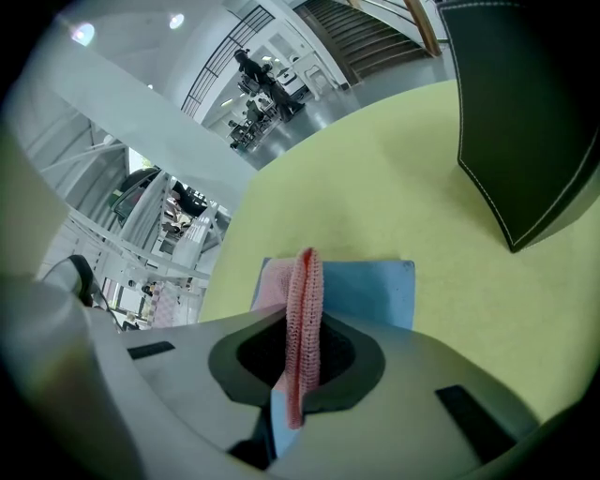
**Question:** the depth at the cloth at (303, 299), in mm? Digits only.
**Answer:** 89

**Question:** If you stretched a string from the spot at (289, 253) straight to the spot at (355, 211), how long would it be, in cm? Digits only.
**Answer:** 8.7

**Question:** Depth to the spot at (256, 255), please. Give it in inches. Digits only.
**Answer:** 8.1

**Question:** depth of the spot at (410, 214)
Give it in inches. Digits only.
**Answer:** 3.8

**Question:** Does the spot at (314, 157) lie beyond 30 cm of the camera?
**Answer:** no

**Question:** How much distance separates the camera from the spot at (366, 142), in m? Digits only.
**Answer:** 0.159

